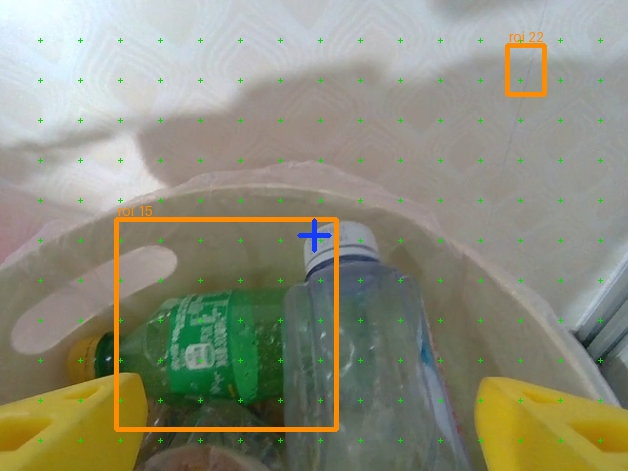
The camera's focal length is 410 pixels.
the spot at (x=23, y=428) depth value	2.8 inches
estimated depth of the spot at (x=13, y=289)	7.1 inches
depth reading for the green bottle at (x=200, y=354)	7.1 inches
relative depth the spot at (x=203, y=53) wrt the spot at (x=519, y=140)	-2.3 inches
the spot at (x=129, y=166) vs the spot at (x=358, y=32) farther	the spot at (x=129, y=166)
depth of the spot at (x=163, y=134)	9.3 inches
